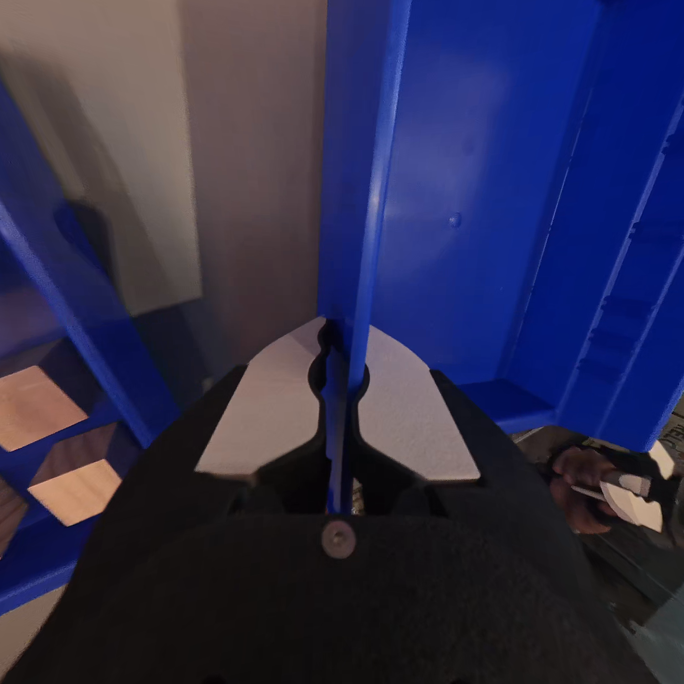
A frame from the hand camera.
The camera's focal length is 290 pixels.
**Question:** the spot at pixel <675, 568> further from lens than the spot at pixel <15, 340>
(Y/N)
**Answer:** Y

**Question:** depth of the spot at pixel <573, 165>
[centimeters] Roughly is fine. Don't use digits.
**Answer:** twenty centimetres

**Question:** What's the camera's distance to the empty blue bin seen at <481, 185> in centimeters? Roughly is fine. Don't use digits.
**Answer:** nineteen centimetres

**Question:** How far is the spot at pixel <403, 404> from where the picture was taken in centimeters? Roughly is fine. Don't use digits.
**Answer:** eight centimetres

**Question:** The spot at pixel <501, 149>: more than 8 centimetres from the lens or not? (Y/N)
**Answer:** Y

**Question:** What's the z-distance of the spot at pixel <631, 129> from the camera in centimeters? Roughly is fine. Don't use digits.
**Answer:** seventeen centimetres

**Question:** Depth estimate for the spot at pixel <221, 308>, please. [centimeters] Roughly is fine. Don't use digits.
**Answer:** twenty-one centimetres

